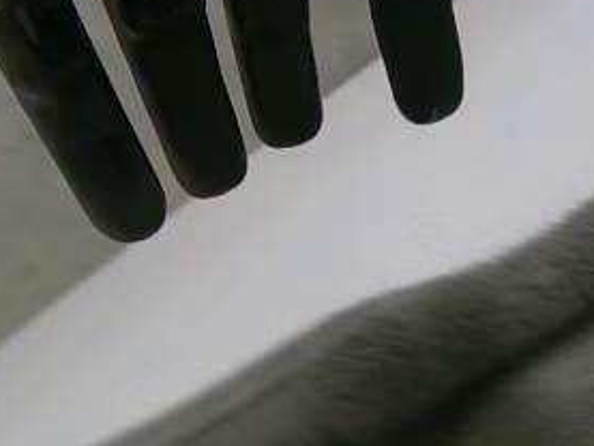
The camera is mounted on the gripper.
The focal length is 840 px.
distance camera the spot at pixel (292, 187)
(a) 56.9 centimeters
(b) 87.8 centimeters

(a)

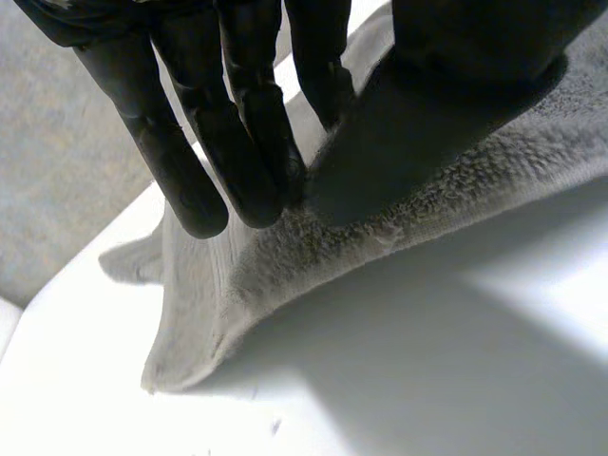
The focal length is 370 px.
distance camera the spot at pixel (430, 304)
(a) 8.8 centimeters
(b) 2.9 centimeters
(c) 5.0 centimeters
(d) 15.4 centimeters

(d)

